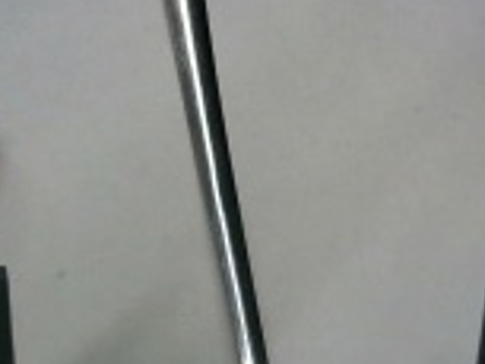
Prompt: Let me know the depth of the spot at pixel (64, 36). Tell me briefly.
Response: Somewhere near 165 millimeters.

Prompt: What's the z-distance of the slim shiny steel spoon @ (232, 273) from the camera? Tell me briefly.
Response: Estimated at 152 millimeters.

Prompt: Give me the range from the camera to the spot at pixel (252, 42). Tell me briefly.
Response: 179 millimeters, roughly.

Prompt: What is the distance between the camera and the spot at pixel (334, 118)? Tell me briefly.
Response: That's 176 millimeters.

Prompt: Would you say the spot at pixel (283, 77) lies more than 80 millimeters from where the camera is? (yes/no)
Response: Yes.

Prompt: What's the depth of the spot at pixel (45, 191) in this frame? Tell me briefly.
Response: I'd say 149 millimeters.

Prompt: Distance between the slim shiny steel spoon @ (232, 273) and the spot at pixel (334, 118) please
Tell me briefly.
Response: ~50 millimeters

